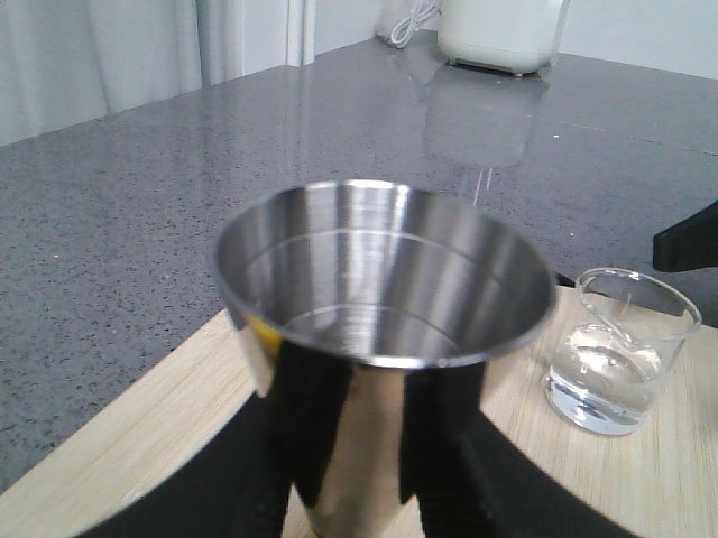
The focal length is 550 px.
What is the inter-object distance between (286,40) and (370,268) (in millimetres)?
841

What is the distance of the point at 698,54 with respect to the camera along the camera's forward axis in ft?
3.701

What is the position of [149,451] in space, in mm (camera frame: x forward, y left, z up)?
(218, 82, -80)

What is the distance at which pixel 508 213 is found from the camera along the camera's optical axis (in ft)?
1.586

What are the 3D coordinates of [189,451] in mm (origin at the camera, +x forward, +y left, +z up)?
(220, 67, -81)

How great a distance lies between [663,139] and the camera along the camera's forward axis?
0.725 metres

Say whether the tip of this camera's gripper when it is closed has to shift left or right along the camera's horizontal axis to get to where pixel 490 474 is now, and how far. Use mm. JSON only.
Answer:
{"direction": "right", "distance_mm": 18}

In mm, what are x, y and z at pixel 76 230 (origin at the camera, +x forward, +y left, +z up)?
(389, 197, 11)

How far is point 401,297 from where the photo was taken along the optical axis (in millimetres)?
100

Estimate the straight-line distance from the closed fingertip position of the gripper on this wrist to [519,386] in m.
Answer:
0.180

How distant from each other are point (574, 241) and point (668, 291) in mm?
208

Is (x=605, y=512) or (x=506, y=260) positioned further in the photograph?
(x=605, y=512)

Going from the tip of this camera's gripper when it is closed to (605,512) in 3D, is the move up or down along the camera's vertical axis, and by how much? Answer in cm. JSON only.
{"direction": "down", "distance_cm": 7.0}

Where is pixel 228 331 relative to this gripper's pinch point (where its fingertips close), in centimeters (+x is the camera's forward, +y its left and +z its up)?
(16.7, 6.7, -1.0)

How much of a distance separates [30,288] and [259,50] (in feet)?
1.900

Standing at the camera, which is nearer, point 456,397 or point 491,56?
point 456,397

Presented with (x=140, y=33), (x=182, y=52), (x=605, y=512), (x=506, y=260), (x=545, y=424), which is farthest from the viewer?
(x=182, y=52)

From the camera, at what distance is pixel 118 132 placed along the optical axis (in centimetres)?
55.5

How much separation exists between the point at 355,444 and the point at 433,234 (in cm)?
3.8

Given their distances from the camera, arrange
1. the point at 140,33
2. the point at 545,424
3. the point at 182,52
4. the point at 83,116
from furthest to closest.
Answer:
the point at 182,52
the point at 140,33
the point at 83,116
the point at 545,424

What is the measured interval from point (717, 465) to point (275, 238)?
248 millimetres

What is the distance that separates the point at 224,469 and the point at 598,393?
0.749 feet

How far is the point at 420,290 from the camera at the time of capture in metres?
0.098

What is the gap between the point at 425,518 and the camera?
10.1 centimetres

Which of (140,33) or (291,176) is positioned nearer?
(291,176)

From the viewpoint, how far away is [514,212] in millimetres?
487

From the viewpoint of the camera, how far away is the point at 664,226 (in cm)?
49.3
